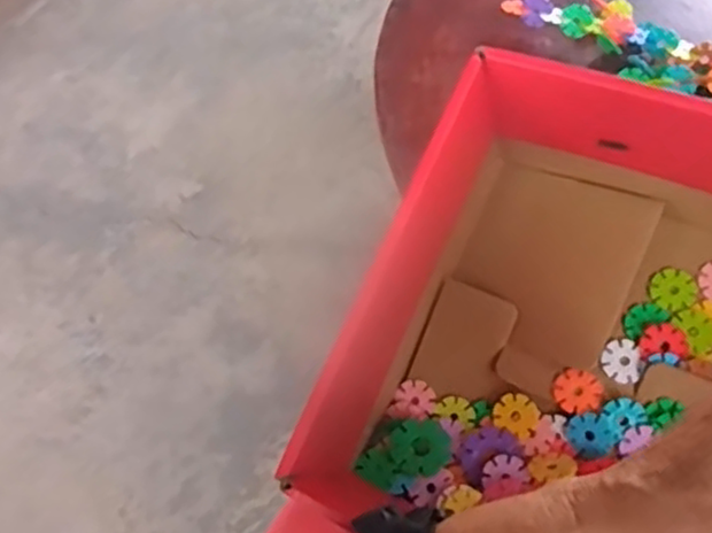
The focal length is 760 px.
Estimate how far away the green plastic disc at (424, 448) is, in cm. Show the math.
Edge pixels: (390, 450), (451, 450)
Actual size ≈ 4.4 cm
Size in pixels = 451 - 390 = 61 px
Distance = focal length * actual size / size in pixels = 760 * 4.4 / 61 = 54.8 cm
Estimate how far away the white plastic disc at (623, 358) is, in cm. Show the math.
Edge pixels: (621, 338), (621, 384)
Actual size ≈ 3.2 cm
Size in pixels = 384 - 338 = 46 px
Distance = focal length * actual size / size in pixels = 760 * 3.2 / 46 = 52.9 cm
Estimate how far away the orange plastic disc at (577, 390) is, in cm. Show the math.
Edge pixels: (551, 390), (604, 390)
Actual size ≈ 3.7 cm
Size in pixels = 604 - 551 = 53 px
Distance = focal length * actual size / size in pixels = 760 * 3.7 / 53 = 53.1 cm
